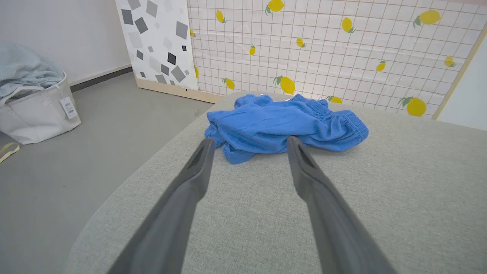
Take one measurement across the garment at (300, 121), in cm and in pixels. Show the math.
Physical size ≈ 23.7 cm
Endpoints: (204, 133), (356, 115)
Size in the image = √((356 − 204)² + (133 − 115)²) = 153 px
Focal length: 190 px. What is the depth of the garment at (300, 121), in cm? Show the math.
Distance = focal length × physical size / size in the image = 190 × 23.7 / 153 = 29.4 cm
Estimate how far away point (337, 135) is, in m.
0.277
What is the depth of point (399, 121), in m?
0.388
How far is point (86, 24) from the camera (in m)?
1.360
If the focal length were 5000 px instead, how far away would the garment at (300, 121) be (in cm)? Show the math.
Distance = focal length × physical size / size in the image = 5000 × 23.7 / 153 = 774.5 cm
